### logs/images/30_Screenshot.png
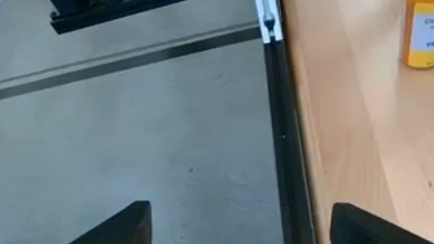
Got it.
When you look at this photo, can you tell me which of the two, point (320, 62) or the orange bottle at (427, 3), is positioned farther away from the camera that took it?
point (320, 62)
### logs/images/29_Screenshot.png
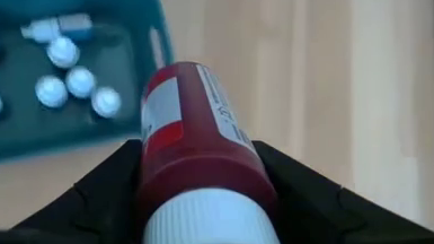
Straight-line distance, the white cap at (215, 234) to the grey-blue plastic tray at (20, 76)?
22.8 cm
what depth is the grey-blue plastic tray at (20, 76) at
24.0 cm
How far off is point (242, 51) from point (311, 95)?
7.3 cm
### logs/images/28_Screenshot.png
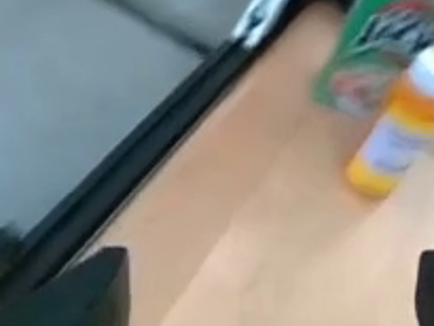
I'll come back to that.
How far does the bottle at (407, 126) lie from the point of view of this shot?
38.5 cm
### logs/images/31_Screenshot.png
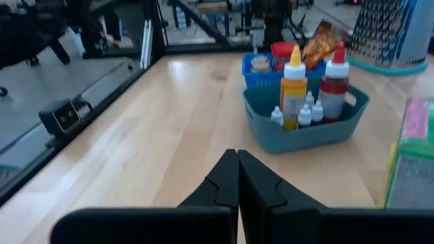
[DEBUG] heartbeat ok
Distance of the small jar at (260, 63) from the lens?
43.5 cm
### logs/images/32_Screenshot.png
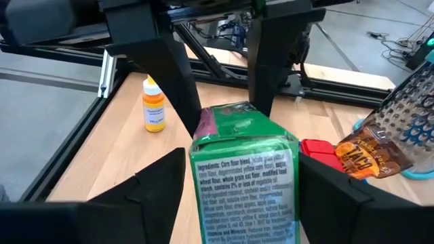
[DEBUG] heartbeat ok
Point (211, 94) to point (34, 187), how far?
34.4 cm
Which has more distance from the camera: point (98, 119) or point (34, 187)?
point (98, 119)
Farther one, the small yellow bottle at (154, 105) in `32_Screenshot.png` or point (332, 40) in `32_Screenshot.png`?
point (332, 40) in `32_Screenshot.png`
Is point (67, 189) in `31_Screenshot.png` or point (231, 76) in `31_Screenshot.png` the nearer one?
point (67, 189) in `31_Screenshot.png`
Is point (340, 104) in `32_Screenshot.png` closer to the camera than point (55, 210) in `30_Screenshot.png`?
yes
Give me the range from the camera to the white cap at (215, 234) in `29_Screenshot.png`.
6.5 cm
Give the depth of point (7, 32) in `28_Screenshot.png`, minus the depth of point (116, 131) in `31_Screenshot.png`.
128.6 cm
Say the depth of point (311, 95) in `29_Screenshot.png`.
32.8 cm
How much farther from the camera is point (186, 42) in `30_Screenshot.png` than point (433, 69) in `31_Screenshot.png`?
136.4 cm
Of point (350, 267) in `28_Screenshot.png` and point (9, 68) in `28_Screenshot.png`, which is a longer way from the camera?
point (9, 68) in `28_Screenshot.png`
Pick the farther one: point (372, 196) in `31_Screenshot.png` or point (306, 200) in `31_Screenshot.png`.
point (372, 196) in `31_Screenshot.png`
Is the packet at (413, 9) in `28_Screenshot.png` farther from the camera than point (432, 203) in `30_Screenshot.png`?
yes
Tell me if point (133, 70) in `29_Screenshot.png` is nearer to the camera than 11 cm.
no
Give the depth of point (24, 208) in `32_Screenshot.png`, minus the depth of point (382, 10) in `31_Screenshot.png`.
-43.5 cm
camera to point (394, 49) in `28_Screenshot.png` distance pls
43.2 cm
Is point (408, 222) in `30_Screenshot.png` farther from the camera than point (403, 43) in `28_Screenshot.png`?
no
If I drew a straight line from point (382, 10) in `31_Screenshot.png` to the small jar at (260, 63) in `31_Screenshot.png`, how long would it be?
28.2 cm
